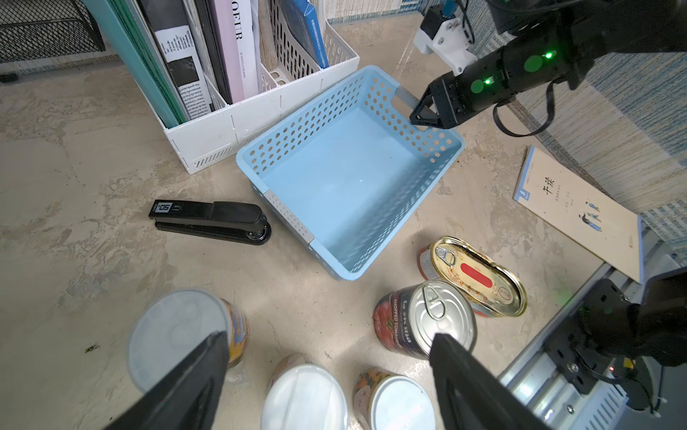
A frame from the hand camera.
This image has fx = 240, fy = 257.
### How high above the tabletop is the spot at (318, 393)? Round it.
It's 12 centimetres up.

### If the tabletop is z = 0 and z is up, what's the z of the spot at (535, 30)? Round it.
It's 24 centimetres up.

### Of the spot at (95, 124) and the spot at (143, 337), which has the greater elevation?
It's the spot at (143, 337).

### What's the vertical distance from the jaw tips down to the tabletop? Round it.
I'd estimate 24 centimetres.

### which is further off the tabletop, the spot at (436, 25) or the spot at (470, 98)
It's the spot at (436, 25).

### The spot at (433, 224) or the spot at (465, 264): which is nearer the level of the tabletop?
It's the spot at (433, 224).

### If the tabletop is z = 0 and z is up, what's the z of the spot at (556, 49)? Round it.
It's 24 centimetres up.

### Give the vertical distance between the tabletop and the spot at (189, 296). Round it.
Its height is 14 centimetres.

